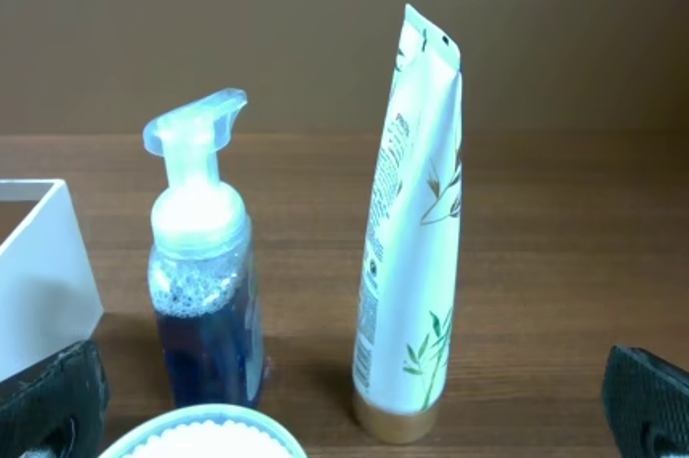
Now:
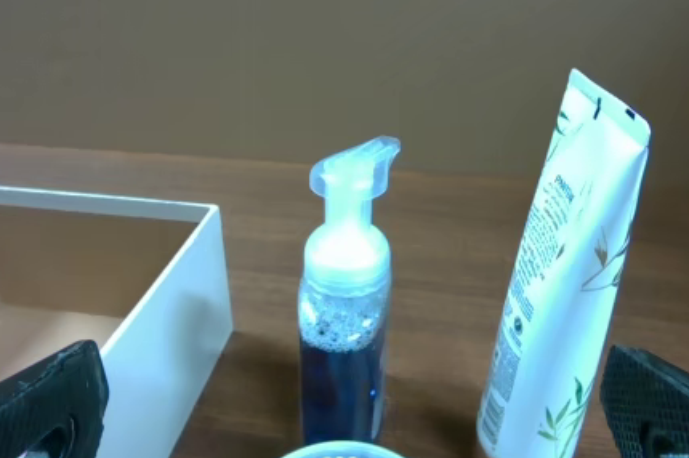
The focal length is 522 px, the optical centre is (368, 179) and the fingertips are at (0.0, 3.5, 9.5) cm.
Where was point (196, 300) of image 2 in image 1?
[47, 284]
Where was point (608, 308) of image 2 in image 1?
[453, 239]
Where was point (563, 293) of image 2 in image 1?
[406, 229]
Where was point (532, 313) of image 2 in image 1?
[383, 252]
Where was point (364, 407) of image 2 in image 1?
[235, 370]
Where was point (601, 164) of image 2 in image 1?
[427, 95]
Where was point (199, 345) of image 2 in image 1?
[57, 330]
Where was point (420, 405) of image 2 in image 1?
[303, 362]
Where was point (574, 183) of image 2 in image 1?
[410, 118]
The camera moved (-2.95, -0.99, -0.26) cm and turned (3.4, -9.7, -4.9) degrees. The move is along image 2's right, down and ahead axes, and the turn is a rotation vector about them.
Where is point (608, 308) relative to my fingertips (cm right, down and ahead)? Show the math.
Match in image 1: (453, 239)
Lens distortion: small
With the camera's turn undone = (453, 239) rotated by (-3.4, 9.7, 4.9) degrees = (541, 285)
Shift in x = 541 - 608 = -67 px
Pixels from centre = 541 - 368 = 173 px
Depth = (focal length × move right - pixels from centre × move ahead) / shift = (522 × (-2.95) - 173 × (-0.26)) / (-67) = (-1539.9 - (-44.98)) / (-67) = -1494.92 / (-67) = 22.3 cm
Right of the camera = (x - centre x) × depth / focal length = (608 - 368) × 22.3 / 522 = 10.3 cm
Down from the camera = (y - centre y) × depth / focal length = (308 - 179) × 22.3 / 522 = 5.5 cm
From the fingertips = (right, down, depth) - fingertips = (10.3, 5.5, 22.3) - (0.0, 3.5, 9.5) = (10.3, 2.0, 12.8) cm
Is that point where the fingertips would close? no
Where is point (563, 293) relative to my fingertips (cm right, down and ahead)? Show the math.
Match in image 1: (406, 229)
Lens distortion: small
With the camera's turn undone = (406, 229) rotated by (-3.4, 9.7, 4.9) degrees = (491, 269)
Shift in x = 491 - 563 = -72 px
Pixels from centre = 491 - 368 = 123 px
Depth = (focal length × move right - pixels from centre × move ahead) / shift = (522 × (-2.95) - 123 × (-0.26)) / (-72) = (-1539.9 - (-31.98)) / (-72) = -1507.92 / (-72) = 20.9 cm
Right of the camera = (x - centre x) × depth / focal length = (563 - 368) × 20.9 / 522 = 7.8 cm
Down from the camera = (y - centre y) × depth / focal length = (293 - 179) × 20.9 / 522 = 4.6 cm
From the fingertips = (right, down, depth) - fingertips = (7.8, 4.6, 20.9) - (0.0, 3.5, 9.5) = (7.8, 1.1, 11.4) cm
Is that point where the fingertips would close? no
